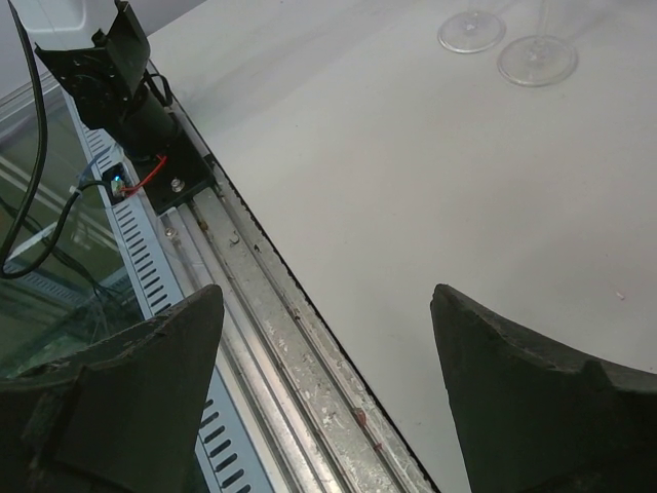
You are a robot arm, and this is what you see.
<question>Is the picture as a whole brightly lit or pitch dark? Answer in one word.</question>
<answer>Bright</answer>
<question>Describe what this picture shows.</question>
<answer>Two dark gripper fingers reach over a white tabletop with a grooved metal rail along its side, a black mounted device with wires at the upper left, and the clear round bases of two glasses at the top right.</answer>
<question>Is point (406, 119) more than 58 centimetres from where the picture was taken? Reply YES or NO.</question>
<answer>NO</answer>
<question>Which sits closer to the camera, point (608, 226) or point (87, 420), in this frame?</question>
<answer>point (87, 420)</answer>
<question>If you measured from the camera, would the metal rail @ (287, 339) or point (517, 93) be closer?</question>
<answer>the metal rail @ (287, 339)</answer>
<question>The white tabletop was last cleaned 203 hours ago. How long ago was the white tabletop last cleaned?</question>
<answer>The white tabletop was last cleaned 203 hours ago.</answer>
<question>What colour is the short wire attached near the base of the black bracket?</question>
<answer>The short wire is red.</answer>
